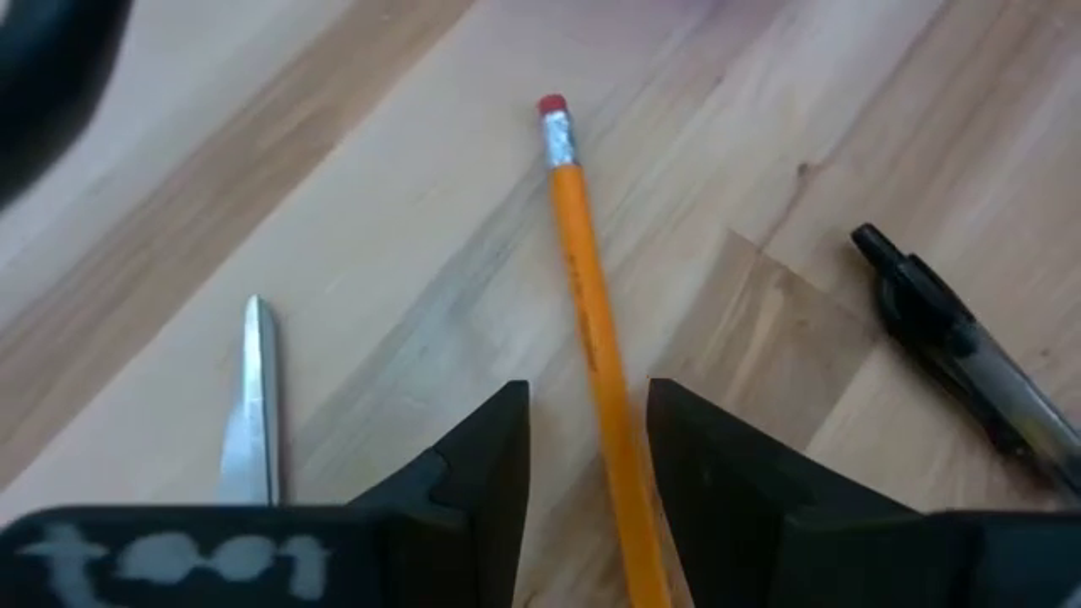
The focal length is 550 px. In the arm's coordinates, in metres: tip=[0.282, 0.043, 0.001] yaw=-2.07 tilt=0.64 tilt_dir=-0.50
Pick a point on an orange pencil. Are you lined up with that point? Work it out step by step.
Orange pencil: pixel (581, 289)
Going straight down, the gripper lands at: (593, 407)
Error right in the picture ≈ -0.002 m
Error up in the picture ≈ 0.025 m
Picture right, in the arm's axes = (cos(yaw), sin(yaw)) = (cos(-2.07), sin(-2.07)) = (-0.479, -0.878)
Picture up, in the arm's axes = (-sin(yaw), cos(yaw)) = (0.878, -0.479)
Move = error right × picture right + error up × picture up = -0.002 × (-0.479, -0.878) + 0.025 × (0.878, -0.479) = (0.023, -0.010) m
Target = tip + move = (0.282, 0.043) + (0.023, -0.010) = (0.305, 0.033) m
Distance to move = √(0.023² + (-0.010)²) = 0.025 m
Lined up (within 0.02 m)? 0.025 ≥ 0.02, so no
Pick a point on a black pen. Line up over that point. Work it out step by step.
Black pen: pixel (955, 345)
Going straight down, the gripper lands at: (593, 407)
Error right in the picture ≈ 0.073 m
Error up in the picture ≈ 0.012 m
Picture right, in the arm's axes = (cos(yaw), sin(yaw)) = (cos(-2.07), sin(-2.07)) = (-0.479, -0.878)
Picture up, in the arm's axes = (-sin(yaw), cos(yaw)) = (0.878, -0.479)
Move = error right × picture right + error up × picture up = 0.073 × (-0.479, -0.878) + 0.012 × (0.878, -0.479) = (-0.024, -0.070) m
Target = tip + move = (0.282, 0.043) + (-0.024, -0.070) = (0.258, -0.027) m
Distance to move = √((-0.024)² + (-0.070)²) = 0.074 m
Lined up to begin with (within 0.02 m)? 0.074 ≥ 0.02, so no
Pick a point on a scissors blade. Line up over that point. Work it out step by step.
Scissors blade: pixel (255, 397)
Going straight down, the gripper lands at: (593, 407)
Error right in the picture ≈ -0.072 m
Error up in the picture ≈ 0.003 m
Picture right, in the arm's axes = (cos(yaw), sin(yaw)) = (cos(-2.07), sin(-2.07)) = (-0.479, -0.878)
Picture up, in the arm's axes = (-sin(yaw), cos(yaw)) = (0.878, -0.479)
Move = error right × picture right + error up × picture up = -0.072 × (-0.479, -0.878) + 0.003 × (0.878, -0.479) = (0.037, 0.062) m
Target = tip + move = (0.282, 0.043) + (0.037, 0.062) = (0.319, 0.105) m
Distance to move = √(0.037² + 0.062²) = 0.072 m
Lined up to begin with (within 0.02 m)? 0.072 ≥ 0.02, so no
